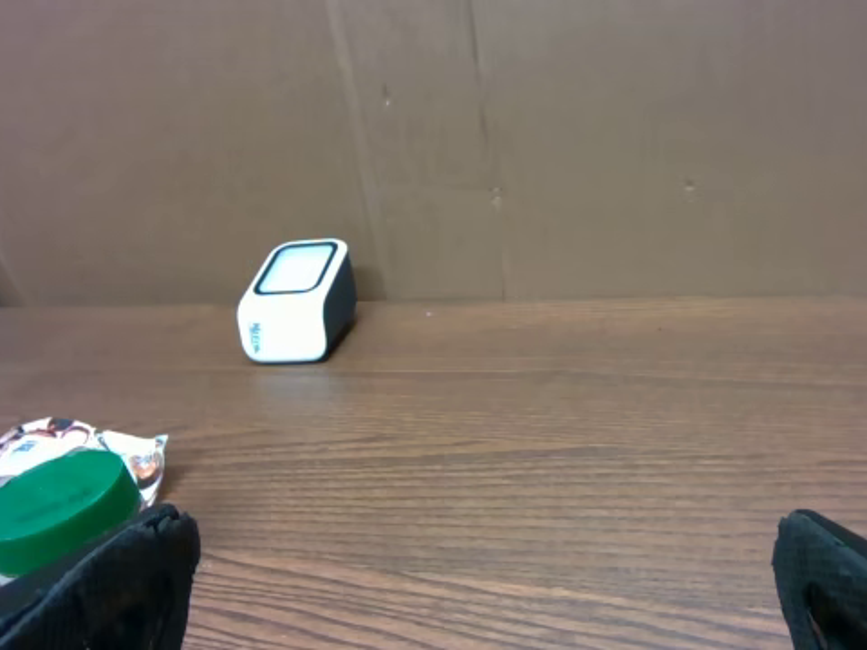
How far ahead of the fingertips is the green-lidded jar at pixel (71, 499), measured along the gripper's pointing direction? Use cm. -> about 14.8 cm
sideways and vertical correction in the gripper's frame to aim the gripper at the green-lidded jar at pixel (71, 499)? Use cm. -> left by 20.8 cm; down by 12.5 cm
